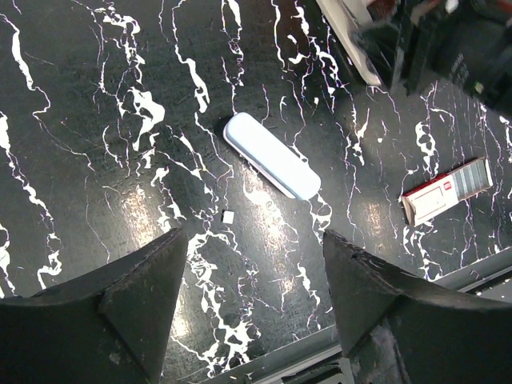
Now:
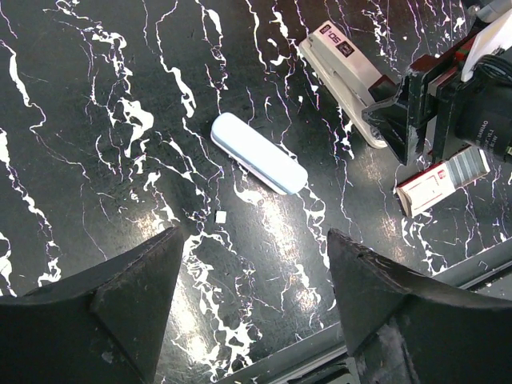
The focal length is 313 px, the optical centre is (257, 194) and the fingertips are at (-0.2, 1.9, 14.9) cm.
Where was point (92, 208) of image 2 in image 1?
[96, 201]
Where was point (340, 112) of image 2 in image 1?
[354, 117]
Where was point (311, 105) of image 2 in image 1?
[326, 107]
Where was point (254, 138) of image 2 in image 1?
[267, 139]
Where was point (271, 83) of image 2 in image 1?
[288, 82]
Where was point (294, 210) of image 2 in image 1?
[301, 214]
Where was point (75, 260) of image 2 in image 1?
[77, 254]
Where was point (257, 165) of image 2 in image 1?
[268, 166]
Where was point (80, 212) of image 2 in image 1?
[83, 205]
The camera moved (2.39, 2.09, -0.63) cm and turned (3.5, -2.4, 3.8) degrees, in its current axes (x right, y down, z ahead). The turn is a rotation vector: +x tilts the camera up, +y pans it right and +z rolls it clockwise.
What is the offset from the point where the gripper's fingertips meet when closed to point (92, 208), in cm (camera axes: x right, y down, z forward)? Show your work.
Same point in image 1: (96, 201)
Lens distortion: small
Without the rotation = (96, 201) rotated by (-3.5, 2.4, -3.8) degrees = (113, 230)
Parallax in y = 230 - 208 = 22 px
Pixels from centre = 230 - 194 = 36 px
Depth = (focal length · move down - pixels from centre · move ahead) / parallax = (313 · 2.09 - 36 · (-0.63)) / 22 = (654.17 - (-22.68)) / 22 = 676.85 / 22 = 30.8 cm
Right of the camera ≈ -16.4 cm
Down from the camera ≈ 1.3 cm
From the fingertips = (right, down, depth) - fingertips = (-16.4, 1.3, 30.8) - (-0.2, 1.9, 14.9) = (-16.2, -0.6, 15.9) cm
Is that point where the fingertips would close? no
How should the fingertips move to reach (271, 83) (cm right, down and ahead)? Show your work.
Same point in image 1: (288, 82)
Lens distortion: small
Without the rotation = (288, 82) rotated by (-3.5, 2.4, -3.8) degrees = (294, 100)
Parallax in x = 294 - 271 = 23 px
Pixels from centre = 294 - 257 = 37 px
Depth = (focal length · move right - pixels from centre · move ahead) / parallax = (313 · 2.39 - 37 · (-0.63)) / 23 = (748.07 - (-23.31)) / 23 = 771.38 / 23 = 33.5 cm
Right of the camera ≈ 1.6 cm
Down from the camera ≈ -12.0 cm
From the fingertips = (right, down, depth) - fingertips = (1.6, -12.0, 33.5) - (-0.2, 1.9, 14.9) = (1.8, -13.9, 18.6) cm
Is that point where the fingertips would close? no
